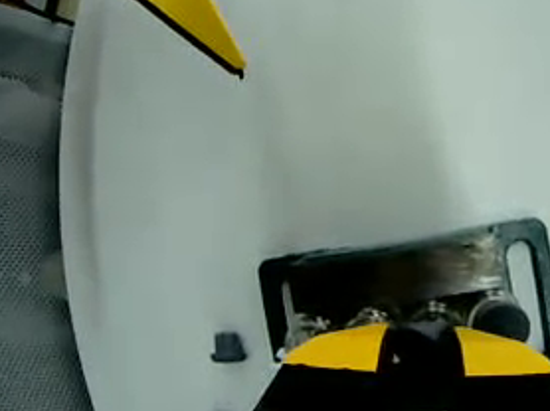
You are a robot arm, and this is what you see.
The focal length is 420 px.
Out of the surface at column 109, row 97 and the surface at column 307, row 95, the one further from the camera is the surface at column 109, row 97.
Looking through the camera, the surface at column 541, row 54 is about 16.8 cm away.
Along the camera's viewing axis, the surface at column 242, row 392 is 21.6 cm out.
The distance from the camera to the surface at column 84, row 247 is 26.3 cm.
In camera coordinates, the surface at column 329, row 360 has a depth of 9.1 cm.
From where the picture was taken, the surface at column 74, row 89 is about 28.0 cm away.
